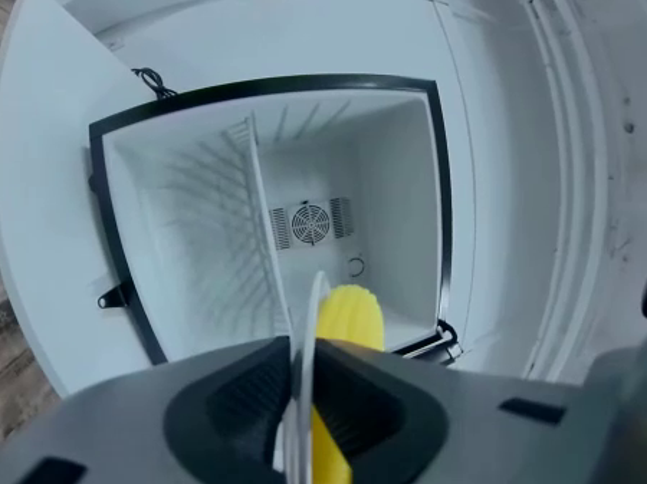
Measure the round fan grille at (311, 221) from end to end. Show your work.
Real size: about 7.9 cm
Edges: (311, 206), (311, 243)
Size in pixels = 243 - 206 = 37 px
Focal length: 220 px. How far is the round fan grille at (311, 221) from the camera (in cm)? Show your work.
Depth = focal length * real size / size in pixels = 220 * 7.9 / 37 = 47.0 cm
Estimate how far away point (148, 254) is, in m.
0.253
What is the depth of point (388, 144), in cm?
33.9
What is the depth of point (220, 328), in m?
0.400
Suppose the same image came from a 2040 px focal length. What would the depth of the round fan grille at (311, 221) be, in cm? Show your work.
Depth = focal length * real size / size in pixels = 2040 * 7.9 / 37 = 435.6 cm
